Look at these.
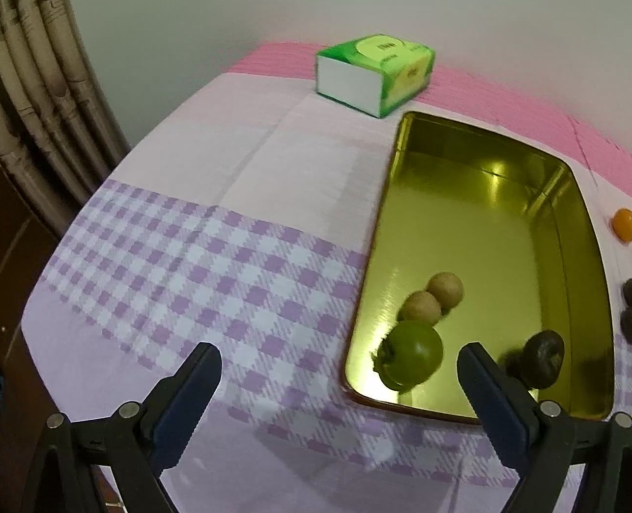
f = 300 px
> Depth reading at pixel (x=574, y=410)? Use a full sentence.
In this image, the depth of pixel (x=574, y=410) is roughly 5.2 inches.
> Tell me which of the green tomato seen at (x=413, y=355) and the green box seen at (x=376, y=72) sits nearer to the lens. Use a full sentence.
The green tomato seen at (x=413, y=355) and the green box seen at (x=376, y=72) differ in depth, and the closer of them is the green tomato.
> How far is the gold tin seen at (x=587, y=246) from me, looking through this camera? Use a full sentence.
The distance from the camera to the gold tin seen at (x=587, y=246) comes out to 6.6 inches.
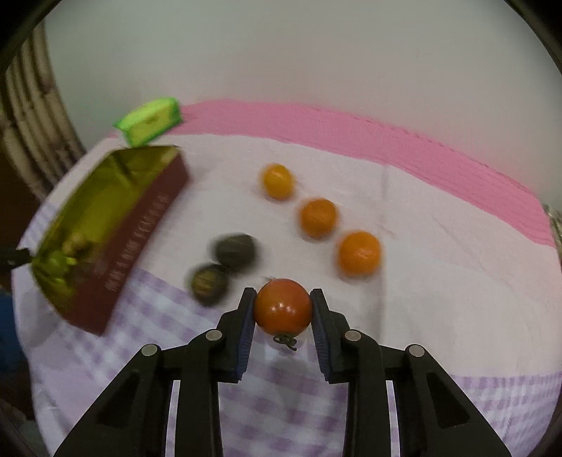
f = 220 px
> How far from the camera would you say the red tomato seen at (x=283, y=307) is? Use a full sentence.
The camera is separated from the red tomato seen at (x=283, y=307) by 3.8 inches.
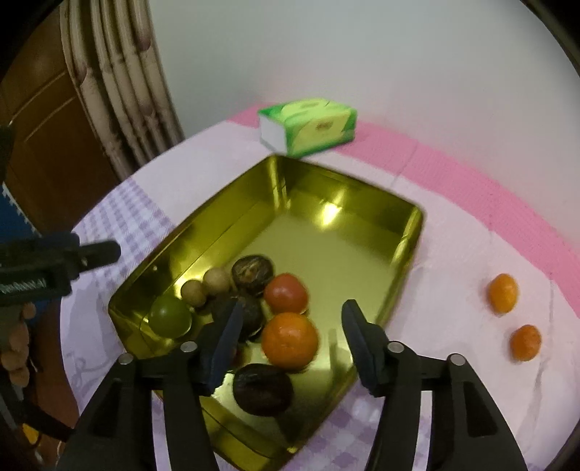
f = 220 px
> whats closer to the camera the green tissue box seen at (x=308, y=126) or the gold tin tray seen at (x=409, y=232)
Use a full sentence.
Between the green tissue box seen at (x=308, y=126) and the gold tin tray seen at (x=409, y=232), the lens is nearest to the gold tin tray.
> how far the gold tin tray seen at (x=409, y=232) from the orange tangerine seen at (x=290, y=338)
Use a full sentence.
The gold tin tray seen at (x=409, y=232) and the orange tangerine seen at (x=290, y=338) are 5.8 inches apart.
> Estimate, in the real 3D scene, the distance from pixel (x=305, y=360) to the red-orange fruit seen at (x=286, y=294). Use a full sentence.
The distance separating pixel (x=305, y=360) and the red-orange fruit seen at (x=286, y=294) is roughly 2.0 inches.
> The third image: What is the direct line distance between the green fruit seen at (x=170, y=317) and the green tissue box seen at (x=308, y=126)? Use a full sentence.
The green tissue box seen at (x=308, y=126) lies at a distance from the green fruit seen at (x=170, y=317) of about 11.2 inches.
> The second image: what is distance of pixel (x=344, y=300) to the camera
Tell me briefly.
Pixel (x=344, y=300) lies at roughly 6.7 inches from the camera.
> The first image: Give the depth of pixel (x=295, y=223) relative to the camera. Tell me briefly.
The range from the camera to pixel (x=295, y=223) is 9.1 inches.
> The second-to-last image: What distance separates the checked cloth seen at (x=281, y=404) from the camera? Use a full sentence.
The z-distance from the camera to the checked cloth seen at (x=281, y=404) is 4.9 inches.
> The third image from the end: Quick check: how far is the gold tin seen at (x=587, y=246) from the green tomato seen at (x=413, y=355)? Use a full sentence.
The distance of the gold tin seen at (x=587, y=246) from the green tomato seen at (x=413, y=355) is about 6.9 inches.
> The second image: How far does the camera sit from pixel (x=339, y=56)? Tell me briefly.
Pixel (x=339, y=56) has a depth from the camera of 10.7 inches.
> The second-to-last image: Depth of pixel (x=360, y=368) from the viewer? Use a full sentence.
Seen from the camera, pixel (x=360, y=368) lies at a depth of 2.3 inches.
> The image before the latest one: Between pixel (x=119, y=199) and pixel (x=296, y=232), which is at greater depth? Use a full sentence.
Between pixel (x=119, y=199) and pixel (x=296, y=232), the more distant from the lens is pixel (x=119, y=199).
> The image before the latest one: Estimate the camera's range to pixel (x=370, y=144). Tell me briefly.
Pixel (x=370, y=144) has a depth from the camera of 12.0 inches.
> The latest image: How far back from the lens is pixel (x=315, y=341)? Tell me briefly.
In camera coordinates, pixel (x=315, y=341) has a depth of 5.3 inches.
